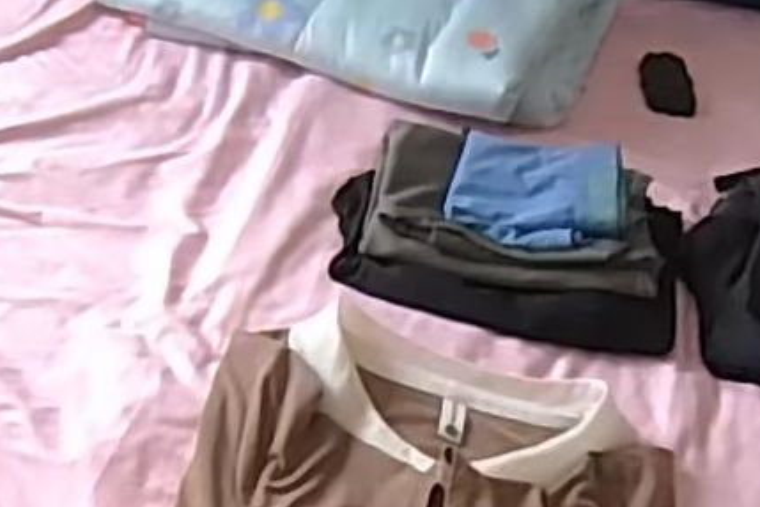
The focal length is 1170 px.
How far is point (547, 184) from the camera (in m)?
1.00
